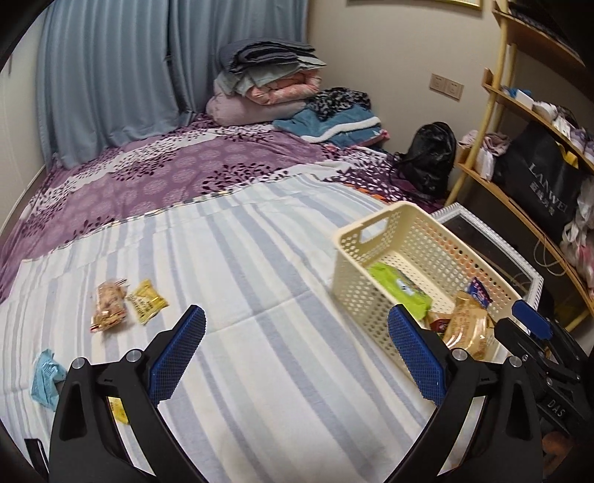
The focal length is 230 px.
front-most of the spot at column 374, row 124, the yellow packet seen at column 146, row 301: The yellow packet seen at column 146, row 301.
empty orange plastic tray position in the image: No empty orange plastic tray in this image.
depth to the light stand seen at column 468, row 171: No light stand in this image.
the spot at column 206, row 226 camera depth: 46.2 centimeters.
